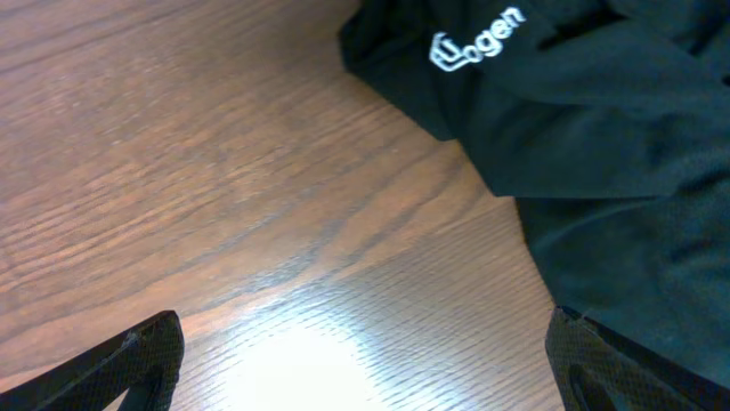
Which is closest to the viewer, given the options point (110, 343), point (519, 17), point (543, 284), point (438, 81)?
point (110, 343)

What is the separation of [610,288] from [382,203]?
15.6cm

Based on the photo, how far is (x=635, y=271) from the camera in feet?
0.77

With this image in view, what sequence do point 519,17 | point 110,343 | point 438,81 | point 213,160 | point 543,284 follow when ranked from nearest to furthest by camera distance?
point 110,343, point 519,17, point 438,81, point 213,160, point 543,284

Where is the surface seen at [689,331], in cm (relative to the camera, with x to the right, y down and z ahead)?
(21.6, 8.4, 24.1)

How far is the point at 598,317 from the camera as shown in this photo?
0.24m

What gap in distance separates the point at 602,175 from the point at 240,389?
0.26 m

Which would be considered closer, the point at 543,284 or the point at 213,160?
the point at 213,160

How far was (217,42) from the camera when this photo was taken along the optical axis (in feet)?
0.74

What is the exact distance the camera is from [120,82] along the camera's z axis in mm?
223

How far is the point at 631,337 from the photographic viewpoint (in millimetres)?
238

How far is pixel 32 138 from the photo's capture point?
22.0cm

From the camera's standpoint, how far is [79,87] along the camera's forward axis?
0.725 ft

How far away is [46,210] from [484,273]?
278 millimetres

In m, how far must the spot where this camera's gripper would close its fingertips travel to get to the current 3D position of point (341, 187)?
0.15

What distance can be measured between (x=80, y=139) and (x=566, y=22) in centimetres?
28.6

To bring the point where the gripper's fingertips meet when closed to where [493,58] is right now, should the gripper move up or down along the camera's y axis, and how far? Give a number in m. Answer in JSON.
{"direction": "up", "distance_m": 0.106}

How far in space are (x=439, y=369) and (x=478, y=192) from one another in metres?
0.12

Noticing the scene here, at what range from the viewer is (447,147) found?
0.791 feet

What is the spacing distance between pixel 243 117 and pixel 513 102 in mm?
160

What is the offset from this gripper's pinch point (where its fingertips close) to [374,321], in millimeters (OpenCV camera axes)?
(9, 42, 148)

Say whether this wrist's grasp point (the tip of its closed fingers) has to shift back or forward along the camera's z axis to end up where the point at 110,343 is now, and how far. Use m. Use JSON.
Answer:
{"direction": "back", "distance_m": 0.019}

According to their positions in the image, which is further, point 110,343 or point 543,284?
point 543,284

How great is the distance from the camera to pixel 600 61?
7.35 inches

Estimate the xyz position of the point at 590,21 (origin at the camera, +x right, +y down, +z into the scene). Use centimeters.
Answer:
(12.1, -9.7, 19.4)

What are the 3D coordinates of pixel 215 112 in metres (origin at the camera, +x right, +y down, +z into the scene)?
(-0.091, -0.057, 0.228)
